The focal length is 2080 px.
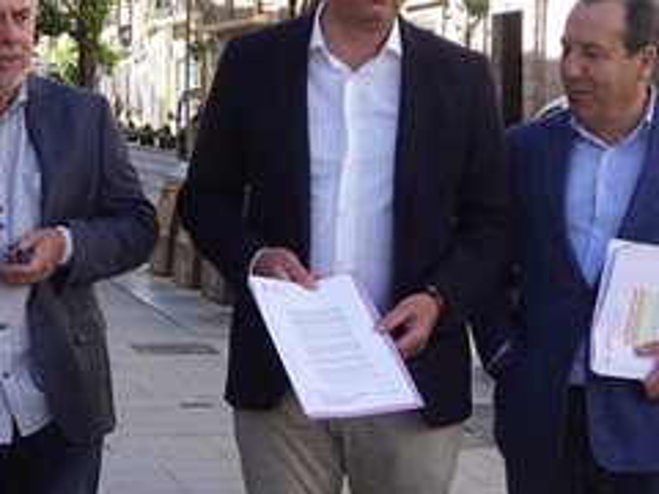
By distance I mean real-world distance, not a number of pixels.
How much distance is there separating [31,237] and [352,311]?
704mm

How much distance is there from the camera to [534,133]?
4.75 metres

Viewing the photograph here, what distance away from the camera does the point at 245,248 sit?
4520mm

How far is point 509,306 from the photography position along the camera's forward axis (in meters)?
4.76

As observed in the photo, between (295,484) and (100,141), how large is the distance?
2.93 ft

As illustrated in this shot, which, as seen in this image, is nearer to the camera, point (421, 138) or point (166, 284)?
point (421, 138)

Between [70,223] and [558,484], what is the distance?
4.07ft

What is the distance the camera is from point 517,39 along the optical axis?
40.1 metres

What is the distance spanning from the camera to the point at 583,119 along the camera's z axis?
4.67 m

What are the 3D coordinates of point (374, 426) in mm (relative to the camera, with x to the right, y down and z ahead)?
(98, 391, 4498)

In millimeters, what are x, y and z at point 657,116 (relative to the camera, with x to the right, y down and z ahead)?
(738, -293, 4663)

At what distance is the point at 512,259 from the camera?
4726 mm

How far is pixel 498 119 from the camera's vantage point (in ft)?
14.9

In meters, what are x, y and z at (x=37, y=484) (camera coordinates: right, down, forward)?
(-0.65, 0.53, 4.62)

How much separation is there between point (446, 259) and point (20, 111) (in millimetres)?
1004

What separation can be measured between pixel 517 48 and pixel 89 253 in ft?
118

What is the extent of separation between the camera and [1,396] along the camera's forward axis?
14.9 feet

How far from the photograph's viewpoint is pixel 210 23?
68789mm

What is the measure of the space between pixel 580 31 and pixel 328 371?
3.16 ft
